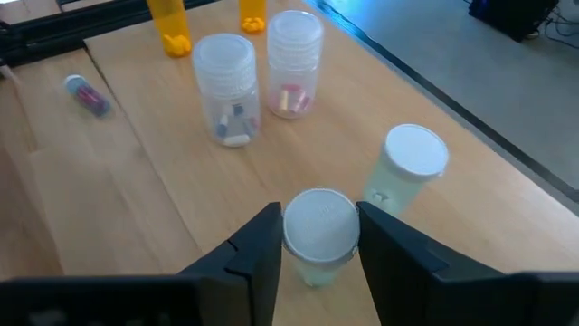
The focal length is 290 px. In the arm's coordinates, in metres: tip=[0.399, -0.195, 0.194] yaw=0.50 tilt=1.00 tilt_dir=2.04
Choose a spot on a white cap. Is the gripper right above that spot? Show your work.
White cap: pixel (321, 217)
Spot straight below the gripper: (323, 213)
Offset right in the picture ≈ -0.002 m
Offset up in the picture ≈ -0.007 m
Picture right, in the arm's axes = (cos(yaw), sin(yaw)) = (cos(0.50), sin(0.50)) = (0.878, 0.479)
Picture up, in the arm's axes = (-sin(yaw), cos(yaw)) = (-0.479, 0.878)
Move = offset right · picture right + offset up · picture up = -0.002 · (0.878, 0.479) + (-0.007) · (-0.479, 0.878) = (0.002, -0.007) m
Target = tip + move = (0.399, -0.195) + (0.002, -0.007) = (0.401, -0.202) m
Distance to move = √(0.002² + (-0.007)²) = 0.007 m
Lined up (within 0.02 m)? 0.007 < 0.02, so yes
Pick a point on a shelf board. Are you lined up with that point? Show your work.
Shelf board: pixel (146, 191)
Spot straight below the gripper: (323, 213)
Offset right in the picture ≈ -0.168 m
Offset up in the picture ≈ 0.117 m
Picture right, in the arm's axes = (cos(yaw), sin(yaw)) = (cos(0.50), sin(0.50)) = (0.878, 0.479)
Picture up, in the arm's axes = (-sin(yaw), cos(yaw)) = (-0.479, 0.878)
Move = offset right · picture right + offset up · picture up = -0.168 · (0.878, 0.479) + 0.117 · (-0.479, 0.878) = (-0.204, 0.022) m
Target = tip + move = (0.399, -0.195) + (-0.204, 0.022) = (0.195, -0.173) m
Distance to move = √((-0.204)² + 0.022²) = 0.205 m
Lined up (within 0.02 m)? 0.205 ≥ 0.02, so no
